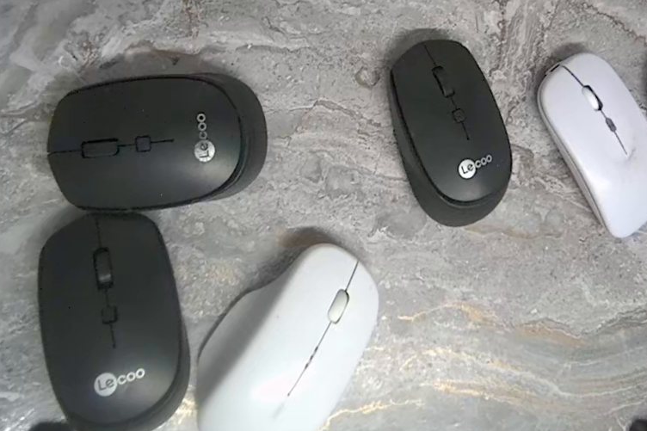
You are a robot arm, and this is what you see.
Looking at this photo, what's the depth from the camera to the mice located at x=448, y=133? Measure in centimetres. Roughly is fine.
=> Its depth is about 30cm.
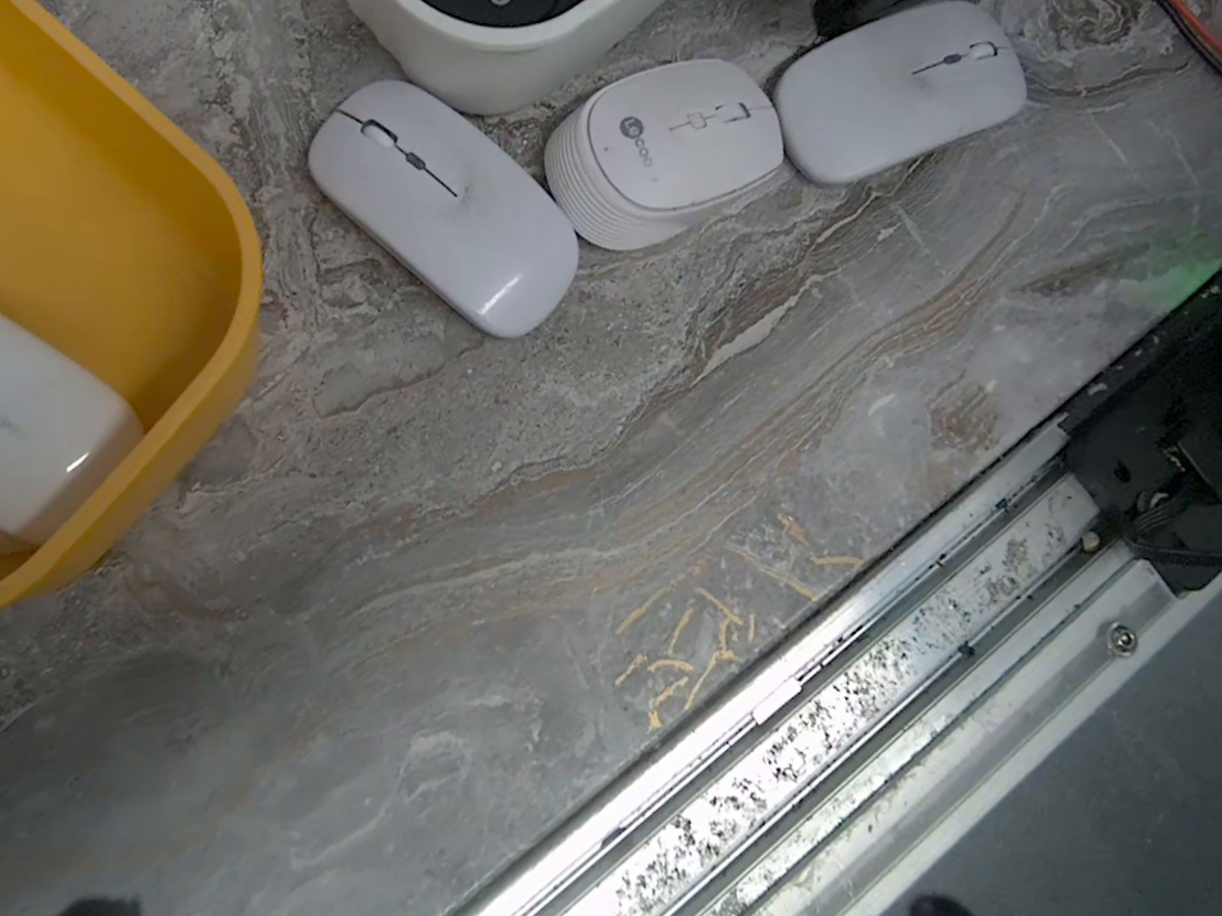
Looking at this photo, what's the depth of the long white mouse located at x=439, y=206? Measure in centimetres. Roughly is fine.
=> Its depth is about 32cm.
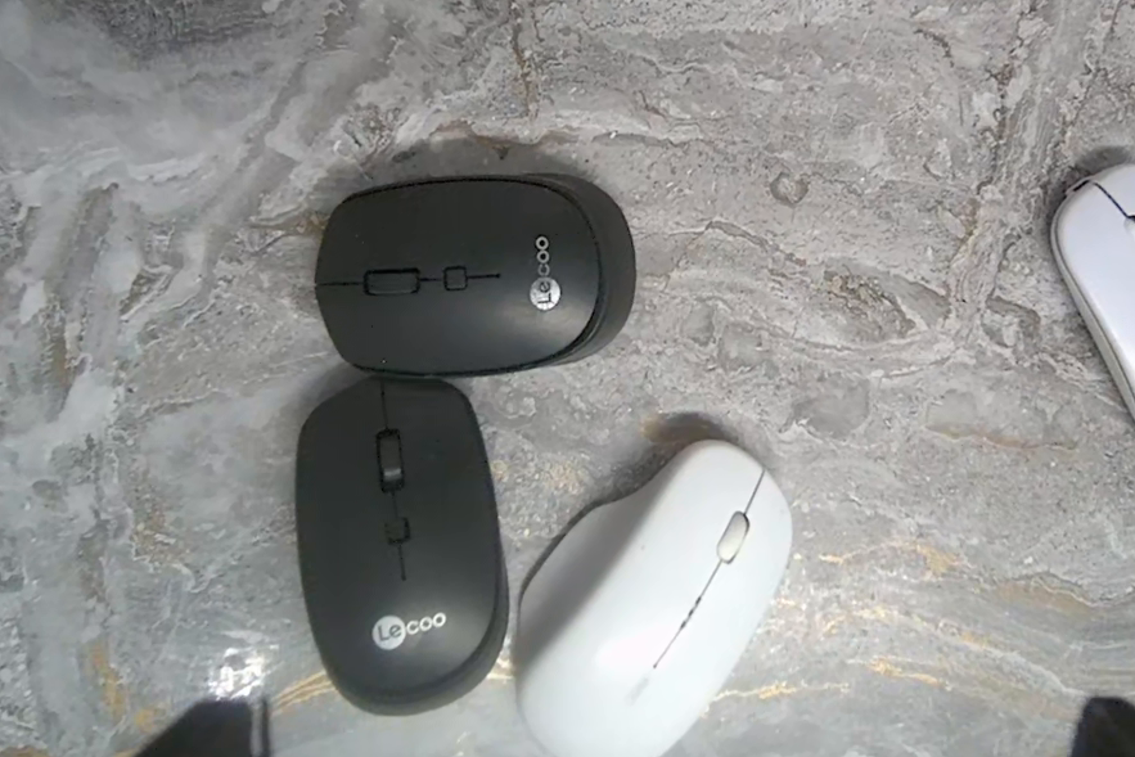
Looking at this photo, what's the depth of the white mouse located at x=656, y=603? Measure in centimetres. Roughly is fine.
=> Its depth is about 27cm.
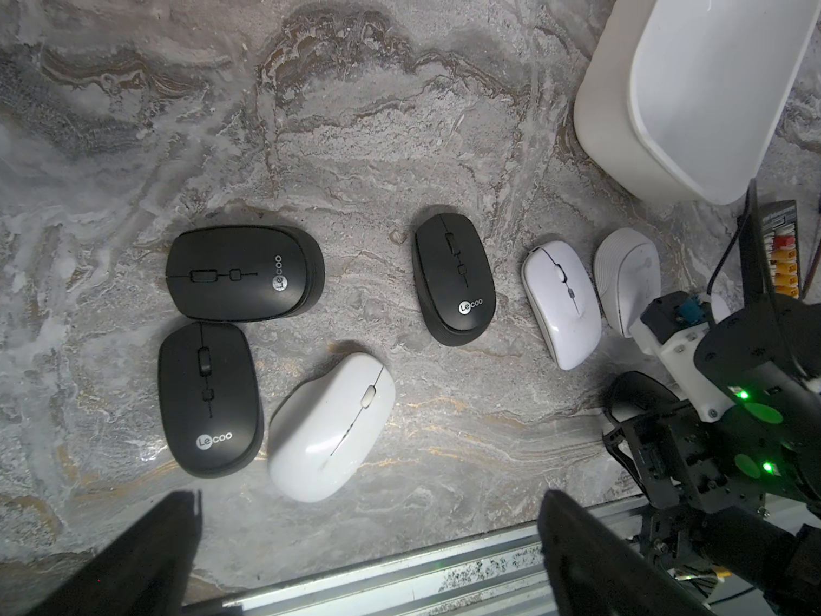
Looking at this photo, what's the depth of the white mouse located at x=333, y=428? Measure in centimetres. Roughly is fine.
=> Its depth is about 25cm.
